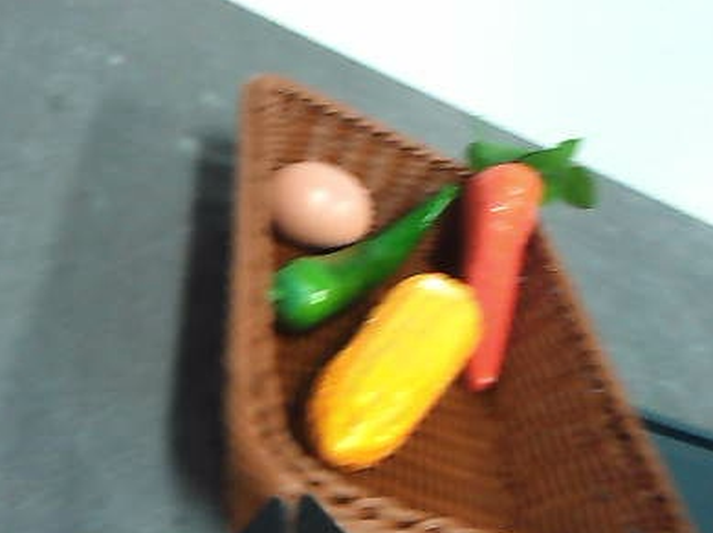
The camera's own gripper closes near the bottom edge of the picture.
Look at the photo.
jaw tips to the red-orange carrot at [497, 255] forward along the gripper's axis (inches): 12.9
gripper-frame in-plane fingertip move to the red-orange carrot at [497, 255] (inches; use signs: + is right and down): (4.3, 2.1)
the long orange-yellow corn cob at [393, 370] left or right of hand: right
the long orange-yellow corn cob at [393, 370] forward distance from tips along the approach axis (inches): 7.5
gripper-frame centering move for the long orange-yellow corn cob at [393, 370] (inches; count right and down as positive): (1.5, 2.4)
